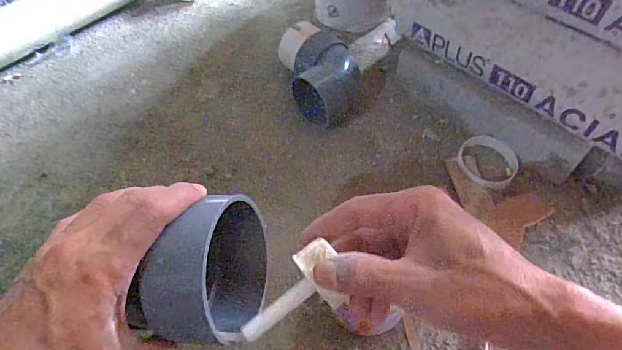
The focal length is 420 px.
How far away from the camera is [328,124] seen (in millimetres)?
734

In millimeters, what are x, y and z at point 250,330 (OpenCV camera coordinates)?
(-37, 94, 257)

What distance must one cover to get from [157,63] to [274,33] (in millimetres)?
253

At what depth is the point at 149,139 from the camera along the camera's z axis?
73.3 centimetres

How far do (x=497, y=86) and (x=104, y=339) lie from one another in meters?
0.624

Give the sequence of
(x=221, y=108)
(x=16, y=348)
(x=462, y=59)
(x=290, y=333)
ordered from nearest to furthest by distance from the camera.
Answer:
(x=16, y=348) → (x=290, y=333) → (x=462, y=59) → (x=221, y=108)

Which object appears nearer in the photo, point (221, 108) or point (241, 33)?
point (221, 108)

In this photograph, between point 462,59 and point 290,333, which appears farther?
point 462,59

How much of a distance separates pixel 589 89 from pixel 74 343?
0.634 metres

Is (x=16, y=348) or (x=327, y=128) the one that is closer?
(x=16, y=348)

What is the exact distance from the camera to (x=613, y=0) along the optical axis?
509mm

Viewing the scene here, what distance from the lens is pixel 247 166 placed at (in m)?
0.699

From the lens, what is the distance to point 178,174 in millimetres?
684

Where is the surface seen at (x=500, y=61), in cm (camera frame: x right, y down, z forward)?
(28.3, -17.0, 63.2)

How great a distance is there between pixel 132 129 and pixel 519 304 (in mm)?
699

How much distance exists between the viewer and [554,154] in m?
0.636

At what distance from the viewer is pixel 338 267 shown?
9.22 inches

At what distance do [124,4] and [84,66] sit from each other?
230 millimetres

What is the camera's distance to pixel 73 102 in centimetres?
79.2

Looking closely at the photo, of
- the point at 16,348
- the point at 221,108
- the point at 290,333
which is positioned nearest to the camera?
the point at 16,348

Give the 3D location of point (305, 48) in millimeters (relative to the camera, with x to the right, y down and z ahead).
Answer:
(-9, -225, 757)

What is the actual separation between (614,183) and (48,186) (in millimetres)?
892

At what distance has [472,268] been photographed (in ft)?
0.704
